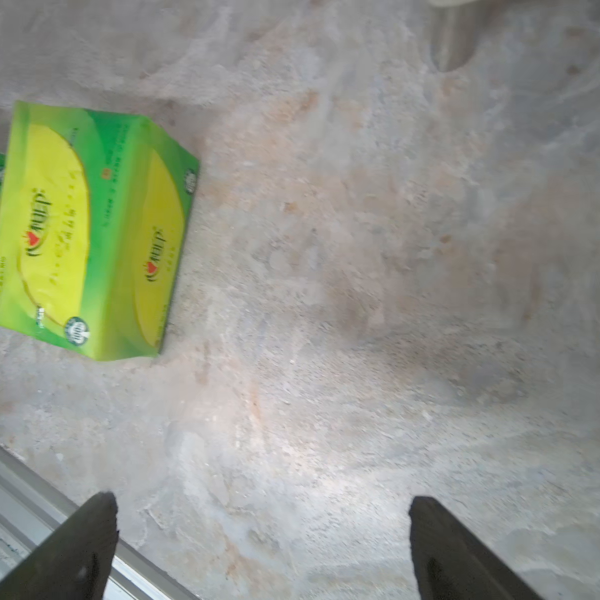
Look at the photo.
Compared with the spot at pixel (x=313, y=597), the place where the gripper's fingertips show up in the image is higher.
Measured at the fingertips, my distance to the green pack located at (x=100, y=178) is 18.7cm.
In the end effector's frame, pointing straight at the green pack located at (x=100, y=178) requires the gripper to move up.
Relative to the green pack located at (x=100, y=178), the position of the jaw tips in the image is lower.
